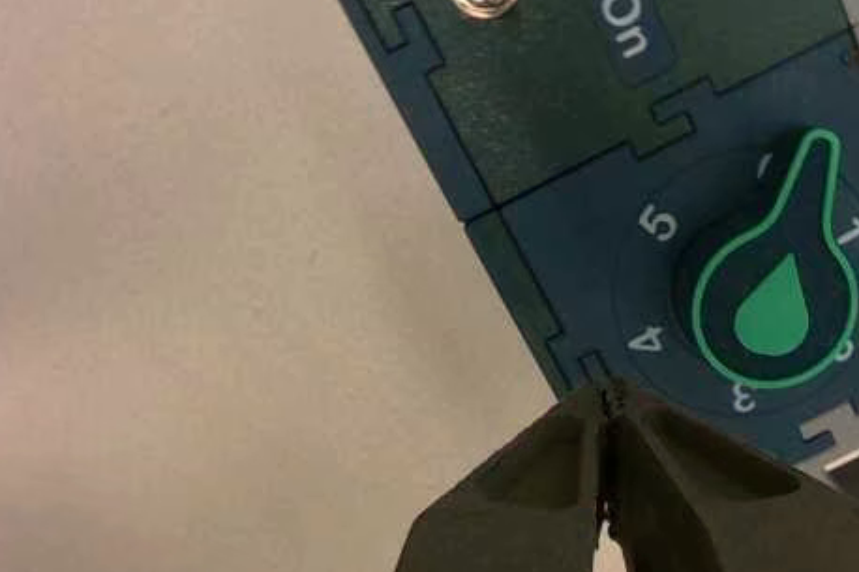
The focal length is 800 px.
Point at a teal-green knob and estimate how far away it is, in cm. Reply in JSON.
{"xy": [773, 299], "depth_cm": 19.2}
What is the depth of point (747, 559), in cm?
7.7
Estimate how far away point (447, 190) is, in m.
0.203
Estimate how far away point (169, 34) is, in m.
0.269
